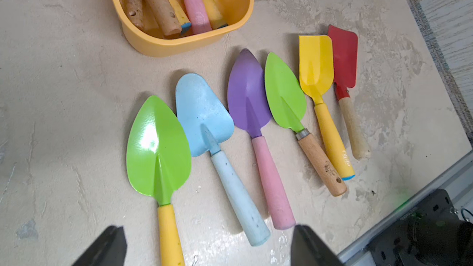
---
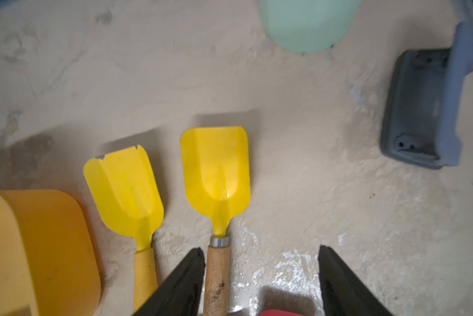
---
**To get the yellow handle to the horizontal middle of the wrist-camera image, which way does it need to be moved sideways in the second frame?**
right

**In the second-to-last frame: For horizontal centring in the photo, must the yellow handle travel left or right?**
left

